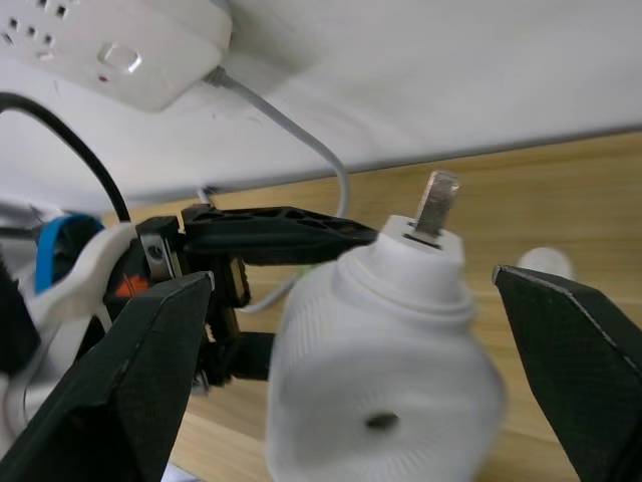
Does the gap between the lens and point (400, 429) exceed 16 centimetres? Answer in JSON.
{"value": false}

